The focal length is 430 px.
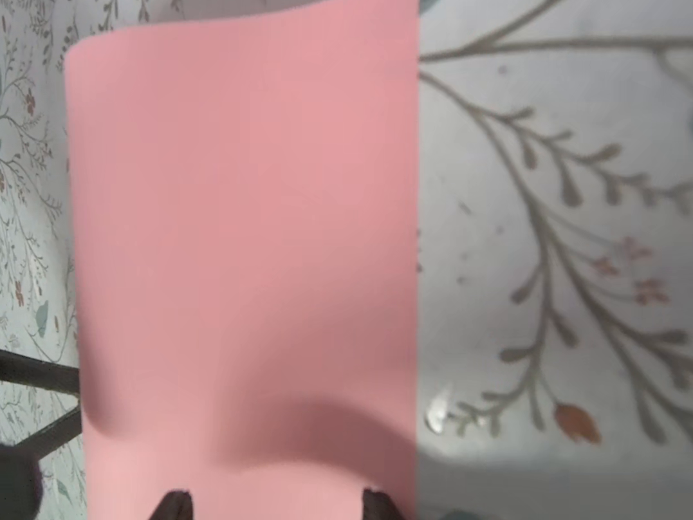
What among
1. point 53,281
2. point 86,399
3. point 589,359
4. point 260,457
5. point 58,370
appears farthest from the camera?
point 53,281

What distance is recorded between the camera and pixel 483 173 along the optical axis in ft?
0.259

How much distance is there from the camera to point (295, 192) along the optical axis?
99mm

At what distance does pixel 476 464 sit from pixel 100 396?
0.114m

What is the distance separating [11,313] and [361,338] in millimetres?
313

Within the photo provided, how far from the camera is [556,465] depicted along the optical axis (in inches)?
2.99

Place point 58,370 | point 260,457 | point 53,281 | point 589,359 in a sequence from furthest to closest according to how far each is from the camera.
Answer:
point 53,281 → point 58,370 → point 260,457 → point 589,359

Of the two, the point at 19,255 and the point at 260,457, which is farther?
the point at 19,255

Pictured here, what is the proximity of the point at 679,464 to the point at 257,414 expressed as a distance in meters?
0.081

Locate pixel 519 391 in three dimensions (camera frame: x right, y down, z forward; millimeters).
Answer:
(28, 21, 78)

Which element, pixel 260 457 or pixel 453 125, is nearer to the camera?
pixel 453 125

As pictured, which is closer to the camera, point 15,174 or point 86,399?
point 86,399

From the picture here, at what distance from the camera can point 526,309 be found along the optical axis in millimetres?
77

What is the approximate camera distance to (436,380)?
0.087 meters

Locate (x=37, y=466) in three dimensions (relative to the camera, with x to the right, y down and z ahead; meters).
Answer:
(-0.074, 0.047, 0.092)

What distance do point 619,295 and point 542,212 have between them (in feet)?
0.050

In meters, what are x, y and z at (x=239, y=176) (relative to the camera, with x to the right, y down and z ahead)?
(-0.027, -0.019, 0.106)

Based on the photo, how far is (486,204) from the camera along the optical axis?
7.9 cm

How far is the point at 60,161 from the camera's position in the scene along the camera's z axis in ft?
0.650

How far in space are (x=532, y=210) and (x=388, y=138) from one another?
29 mm

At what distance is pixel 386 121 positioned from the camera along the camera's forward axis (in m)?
0.088

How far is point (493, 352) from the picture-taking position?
8.0 centimetres

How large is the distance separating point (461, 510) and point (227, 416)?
61 mm
